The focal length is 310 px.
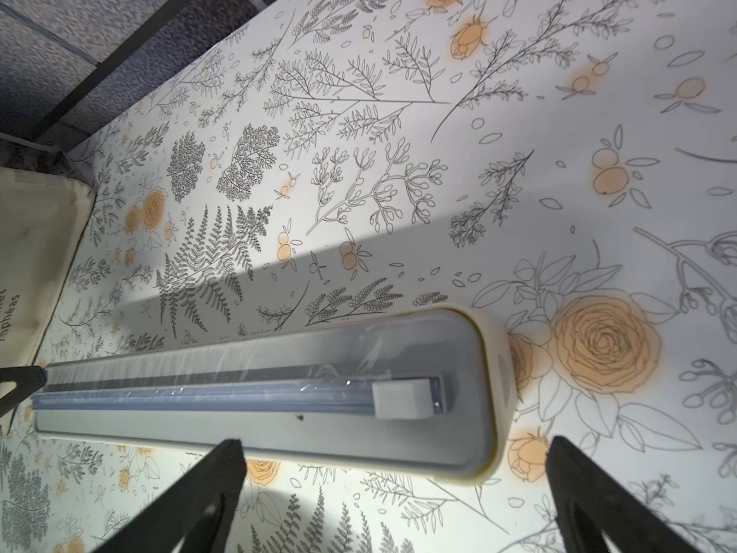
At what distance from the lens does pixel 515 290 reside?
0.144 metres

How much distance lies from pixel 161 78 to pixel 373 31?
32.1cm

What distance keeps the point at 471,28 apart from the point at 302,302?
18.4 centimetres

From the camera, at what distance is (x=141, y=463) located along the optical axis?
291 mm

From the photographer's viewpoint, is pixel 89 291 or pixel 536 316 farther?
pixel 89 291

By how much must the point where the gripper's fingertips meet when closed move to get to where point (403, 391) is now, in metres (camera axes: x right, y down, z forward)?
(0.004, -0.018, 0.002)

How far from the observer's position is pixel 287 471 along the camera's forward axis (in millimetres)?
204

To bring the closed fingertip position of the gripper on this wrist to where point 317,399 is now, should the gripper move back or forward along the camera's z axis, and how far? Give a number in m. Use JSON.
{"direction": "forward", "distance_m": 0.028}

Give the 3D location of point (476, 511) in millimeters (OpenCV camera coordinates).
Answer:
(52, 104, 142)

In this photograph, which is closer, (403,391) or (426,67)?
(403,391)

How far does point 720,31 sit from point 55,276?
2.024 ft

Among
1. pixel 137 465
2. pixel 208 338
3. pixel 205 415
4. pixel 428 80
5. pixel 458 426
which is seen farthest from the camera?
pixel 137 465

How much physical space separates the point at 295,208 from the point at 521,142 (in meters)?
0.150

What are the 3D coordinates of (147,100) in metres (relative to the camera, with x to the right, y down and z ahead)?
(-0.248, -0.186, 0.370)

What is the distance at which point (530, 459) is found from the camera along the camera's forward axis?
13.3 cm

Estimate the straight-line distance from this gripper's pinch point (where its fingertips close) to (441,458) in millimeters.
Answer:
16

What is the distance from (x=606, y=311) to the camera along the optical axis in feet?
0.408

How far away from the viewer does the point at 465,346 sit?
0.319 feet

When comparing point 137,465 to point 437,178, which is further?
point 137,465

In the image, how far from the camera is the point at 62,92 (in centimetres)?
41.7

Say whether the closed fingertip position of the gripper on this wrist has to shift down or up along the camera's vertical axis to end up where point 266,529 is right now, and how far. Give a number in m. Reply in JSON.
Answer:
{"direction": "down", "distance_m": 0.104}

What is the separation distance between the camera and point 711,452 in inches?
4.06

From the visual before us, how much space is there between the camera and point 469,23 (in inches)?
6.81

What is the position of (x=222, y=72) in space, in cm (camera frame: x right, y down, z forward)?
(-13.3, -17.6, 29.7)

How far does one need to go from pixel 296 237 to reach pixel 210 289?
9.8 cm

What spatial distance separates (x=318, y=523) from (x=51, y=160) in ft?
1.874

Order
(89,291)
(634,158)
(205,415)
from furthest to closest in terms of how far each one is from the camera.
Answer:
(89,291)
(205,415)
(634,158)
